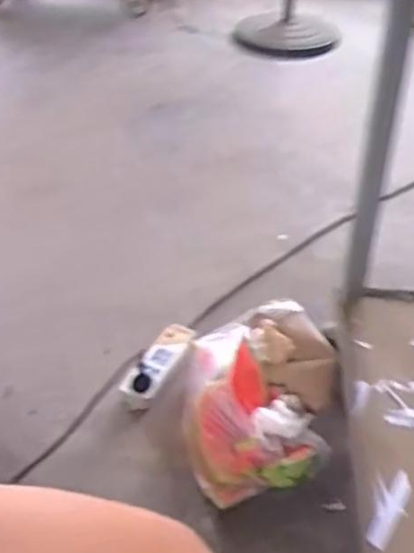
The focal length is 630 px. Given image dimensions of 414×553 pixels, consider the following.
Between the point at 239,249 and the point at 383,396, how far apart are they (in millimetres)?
634

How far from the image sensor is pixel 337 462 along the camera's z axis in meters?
1.024

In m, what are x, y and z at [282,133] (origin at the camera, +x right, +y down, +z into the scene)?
(0.237, -0.450, 1.922)

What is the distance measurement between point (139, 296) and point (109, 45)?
1.550m

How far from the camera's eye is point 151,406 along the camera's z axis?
1.123 metres

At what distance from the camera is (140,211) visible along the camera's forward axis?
60.69 inches

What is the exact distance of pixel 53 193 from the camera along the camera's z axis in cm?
156.6

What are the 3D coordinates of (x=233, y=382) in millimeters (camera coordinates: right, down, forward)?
(44, 166, 1036)

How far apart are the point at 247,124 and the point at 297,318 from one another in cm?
104.4

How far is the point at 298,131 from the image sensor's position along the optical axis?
1.925 meters

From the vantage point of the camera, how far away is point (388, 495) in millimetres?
765

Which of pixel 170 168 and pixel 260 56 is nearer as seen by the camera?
pixel 170 168

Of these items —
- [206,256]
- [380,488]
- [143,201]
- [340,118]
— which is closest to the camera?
[380,488]

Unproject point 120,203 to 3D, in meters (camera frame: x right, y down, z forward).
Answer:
(-0.211, -0.180, 1.552)

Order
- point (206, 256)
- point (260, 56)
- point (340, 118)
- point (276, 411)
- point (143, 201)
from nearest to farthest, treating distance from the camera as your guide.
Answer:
point (276, 411) → point (206, 256) → point (143, 201) → point (340, 118) → point (260, 56)

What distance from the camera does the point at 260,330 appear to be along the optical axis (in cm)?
104.0

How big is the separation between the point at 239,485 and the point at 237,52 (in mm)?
1912

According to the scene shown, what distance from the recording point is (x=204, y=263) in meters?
1.399

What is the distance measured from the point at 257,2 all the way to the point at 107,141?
139.1cm

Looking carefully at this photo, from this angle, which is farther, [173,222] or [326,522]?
[173,222]

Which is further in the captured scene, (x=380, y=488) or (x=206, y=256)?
(x=206, y=256)

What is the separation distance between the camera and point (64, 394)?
1.190 m

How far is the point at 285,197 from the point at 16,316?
0.732m
